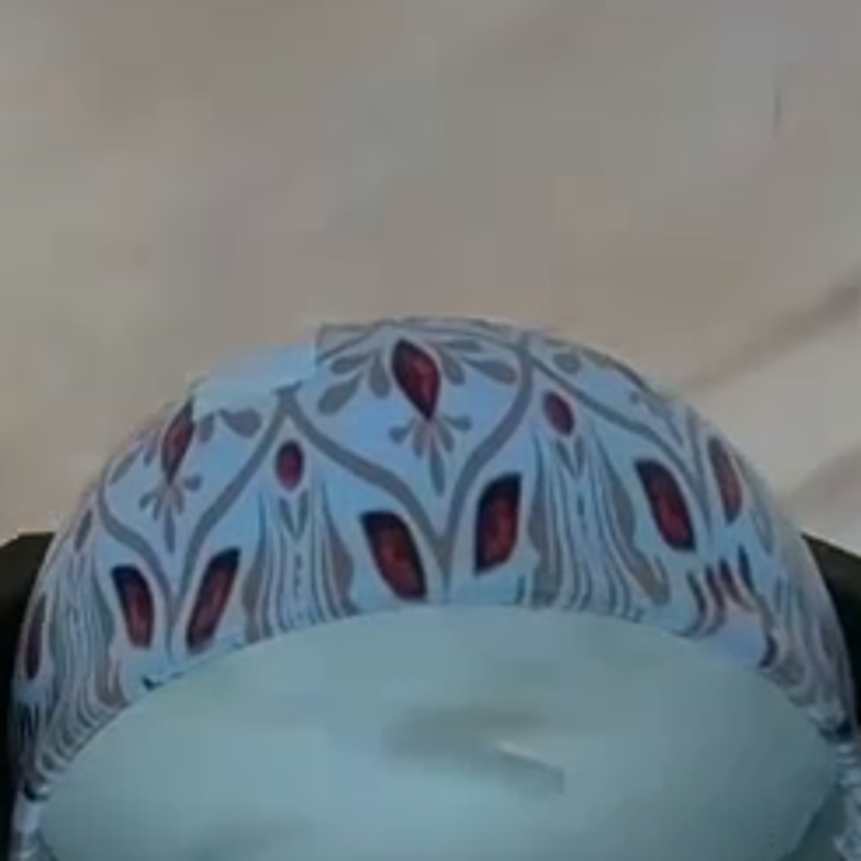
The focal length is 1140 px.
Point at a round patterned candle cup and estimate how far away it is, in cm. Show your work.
Pixel: (435, 740)
Edge pixels: (22, 652), (841, 652)
Size in the image = 841 - 22 = 819 px
Actual size ≈ 5.6 cm
Depth = focal length * actual size / size in the image = 1140 * 5.6 / 819 = 7.8 cm
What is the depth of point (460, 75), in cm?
27.4
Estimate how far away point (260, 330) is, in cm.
29.6
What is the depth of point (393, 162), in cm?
28.1
